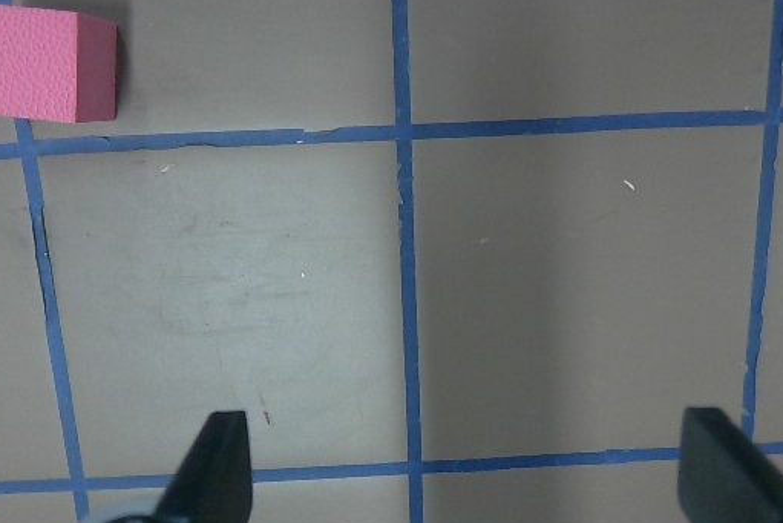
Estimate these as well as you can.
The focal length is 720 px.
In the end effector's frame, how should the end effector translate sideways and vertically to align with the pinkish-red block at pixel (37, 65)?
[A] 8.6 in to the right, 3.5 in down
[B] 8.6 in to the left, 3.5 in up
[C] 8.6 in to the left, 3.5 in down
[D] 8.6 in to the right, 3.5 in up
[B]
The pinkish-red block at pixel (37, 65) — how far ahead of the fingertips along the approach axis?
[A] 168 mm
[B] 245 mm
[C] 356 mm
[B]
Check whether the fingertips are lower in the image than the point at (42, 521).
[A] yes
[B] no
[B]
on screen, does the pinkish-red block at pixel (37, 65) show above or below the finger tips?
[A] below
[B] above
[B]
